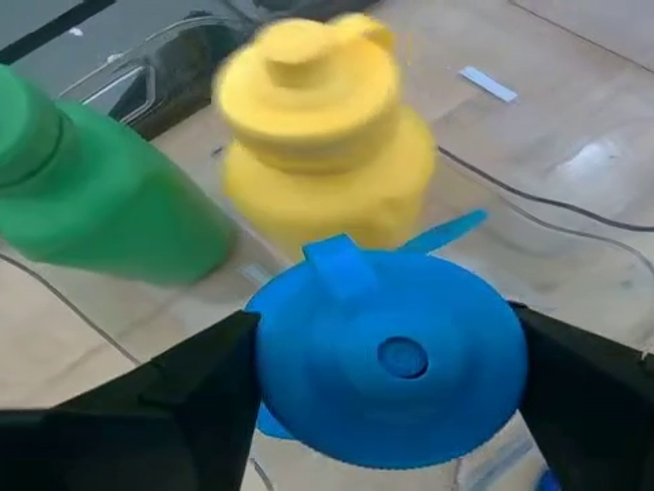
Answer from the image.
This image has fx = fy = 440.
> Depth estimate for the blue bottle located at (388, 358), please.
The blue bottle located at (388, 358) sits about 8.3 centimetres away.
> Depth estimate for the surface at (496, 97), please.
The surface at (496, 97) sits about 28.6 centimetres away.
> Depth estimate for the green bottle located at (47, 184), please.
The green bottle located at (47, 184) sits about 16.1 centimetres away.
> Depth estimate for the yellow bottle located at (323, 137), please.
The yellow bottle located at (323, 137) sits about 14.4 centimetres away.
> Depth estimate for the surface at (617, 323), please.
The surface at (617, 323) sits about 25.0 centimetres away.
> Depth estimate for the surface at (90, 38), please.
The surface at (90, 38) sits about 29.8 centimetres away.
